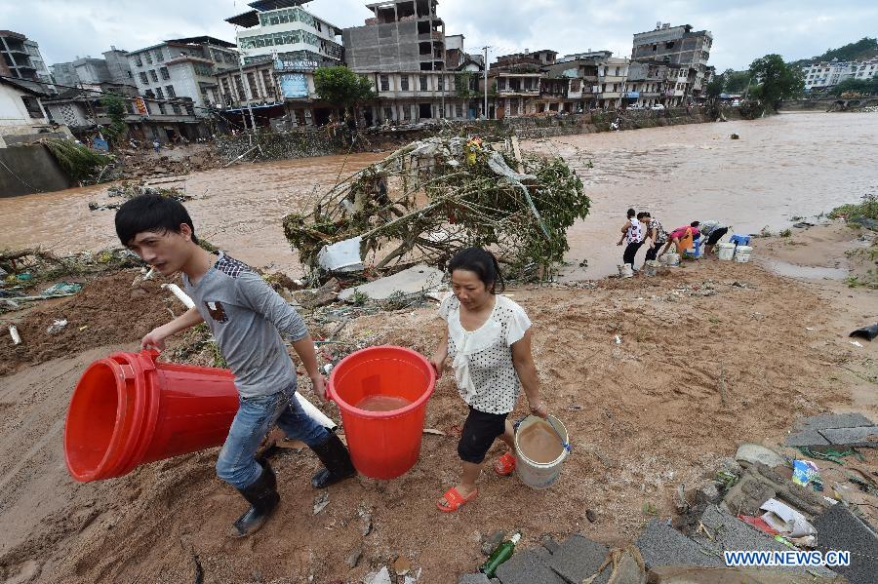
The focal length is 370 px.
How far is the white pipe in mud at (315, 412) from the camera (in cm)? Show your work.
Endpoints: (294, 393), (335, 427)
Actual size ≈ 39.6 cm
Apparent size = √((335 - 294)² + (427 - 393)²) = 53 px
Distance from the camera = focal length · actual size / apparent size = 370 · 39.6 / 53 = 276.5 cm
